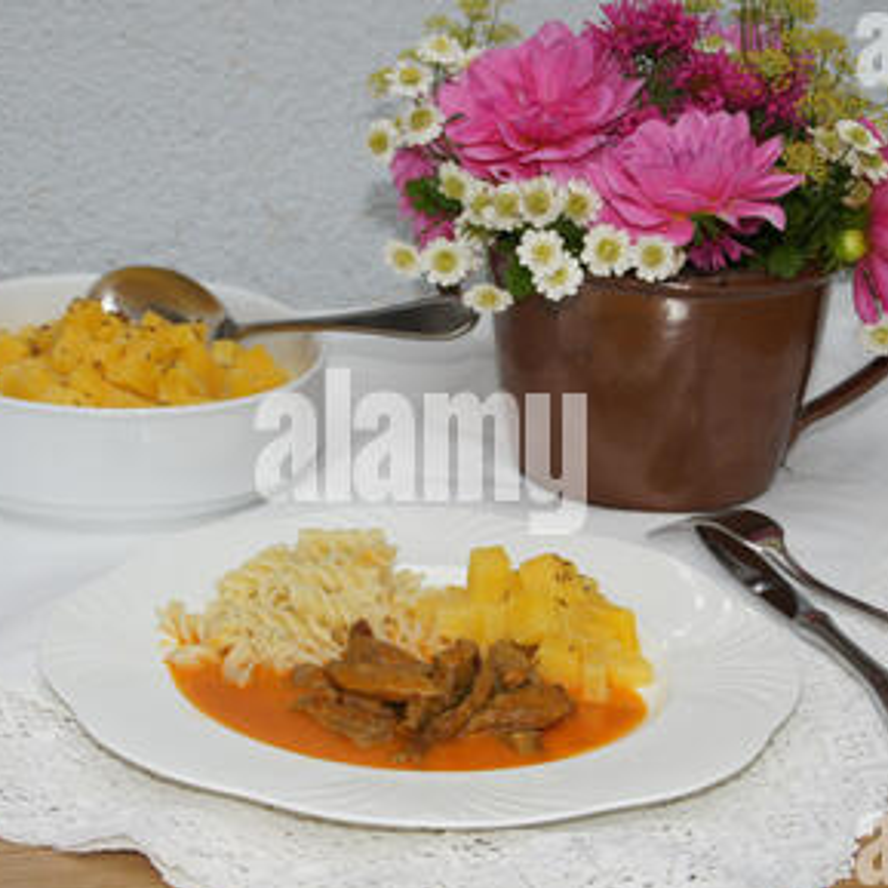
Which one is farther, camera-wise: the white serving bowl seen at (81, 437) or the white dinner plate seen at (625, 772)? Format: JSON
Answer: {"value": "white serving bowl"}
I want to know how far the metal serving spoon seen at (225, 327) is from the knife seen at (825, 634). Answer in millimeters. Format: JSON
Answer: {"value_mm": 348}
Measure longest side of the white dinner plate seen at (625, 772). Answer in millimeters. Format: JSON
Answer: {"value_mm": 268}
